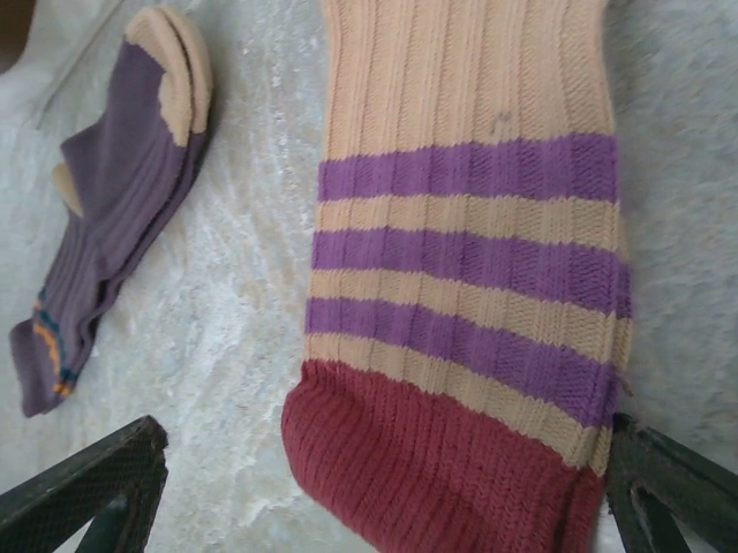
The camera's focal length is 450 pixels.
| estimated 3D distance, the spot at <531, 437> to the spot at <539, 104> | 2.9 inches |
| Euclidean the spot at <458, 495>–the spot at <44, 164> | 18.2 inches |
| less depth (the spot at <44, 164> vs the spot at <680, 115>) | The spot at <680, 115> |
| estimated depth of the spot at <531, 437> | 4.0 inches |
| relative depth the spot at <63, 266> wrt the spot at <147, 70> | 3.8 inches |
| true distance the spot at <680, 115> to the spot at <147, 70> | 8.9 inches |
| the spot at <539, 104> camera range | 4.0 inches |
